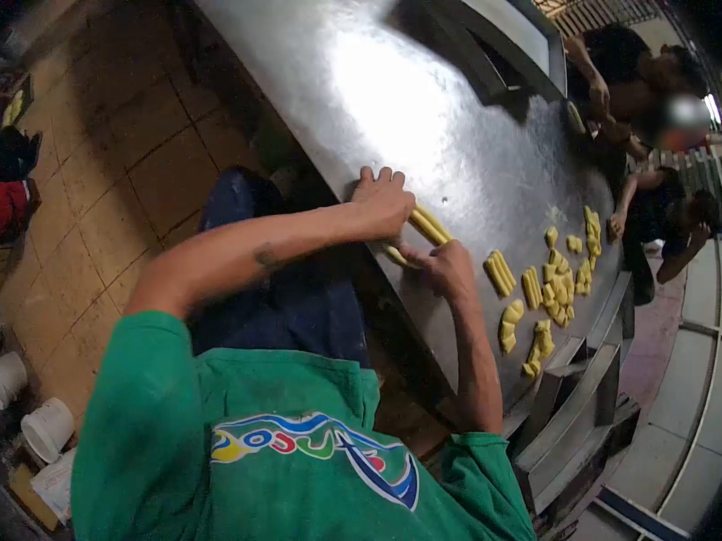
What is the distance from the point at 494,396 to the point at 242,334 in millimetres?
385

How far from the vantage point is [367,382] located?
0.435 meters

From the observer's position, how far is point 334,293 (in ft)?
1.442

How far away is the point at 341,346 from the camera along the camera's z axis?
16.48 inches

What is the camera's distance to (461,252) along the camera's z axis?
394mm

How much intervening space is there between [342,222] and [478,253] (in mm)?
301

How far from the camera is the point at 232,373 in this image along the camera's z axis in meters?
0.343

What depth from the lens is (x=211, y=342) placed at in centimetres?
36.5

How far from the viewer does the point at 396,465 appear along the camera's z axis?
0.874 ft

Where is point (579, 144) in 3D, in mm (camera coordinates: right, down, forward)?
(726, -423, 633)

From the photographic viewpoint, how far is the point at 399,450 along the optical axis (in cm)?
30.2

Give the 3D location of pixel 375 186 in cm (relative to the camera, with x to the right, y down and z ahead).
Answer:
(2.0, -11.2, 36.1)

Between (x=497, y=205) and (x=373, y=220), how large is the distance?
0.322 metres

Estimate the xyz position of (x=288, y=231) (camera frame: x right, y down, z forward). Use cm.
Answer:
(-7.1, -3.9, 26.4)

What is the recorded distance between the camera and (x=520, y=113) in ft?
1.699
